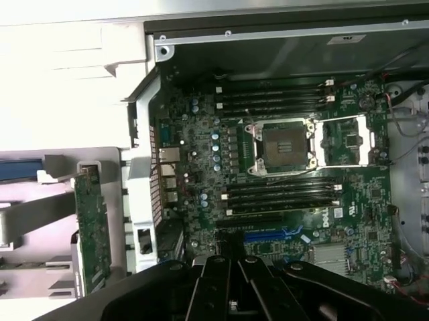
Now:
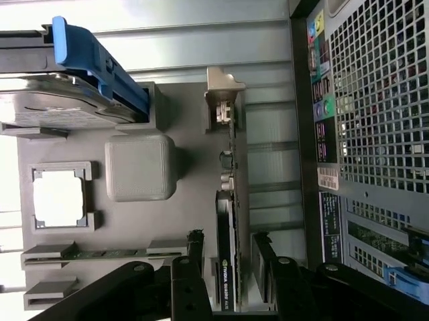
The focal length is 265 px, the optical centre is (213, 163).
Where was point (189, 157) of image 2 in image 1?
hidden
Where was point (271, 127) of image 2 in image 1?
hidden
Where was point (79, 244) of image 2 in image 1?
[5, 258]
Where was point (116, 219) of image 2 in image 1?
[31, 241]
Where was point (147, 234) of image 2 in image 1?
[53, 251]
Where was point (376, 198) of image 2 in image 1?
hidden
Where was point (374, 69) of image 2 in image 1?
hidden
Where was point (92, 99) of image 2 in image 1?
out of view
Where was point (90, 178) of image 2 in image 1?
hidden
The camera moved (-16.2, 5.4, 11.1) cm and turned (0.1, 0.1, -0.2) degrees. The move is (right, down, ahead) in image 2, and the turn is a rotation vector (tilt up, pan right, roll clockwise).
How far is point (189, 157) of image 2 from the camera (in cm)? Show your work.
Same point in image 1: hidden, so can't triangulate
Depth by eye ≈ 25.3 cm
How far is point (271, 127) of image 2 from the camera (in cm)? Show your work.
Same point in image 1: hidden, so can't triangulate
Depth by eye ≈ 25.8 cm
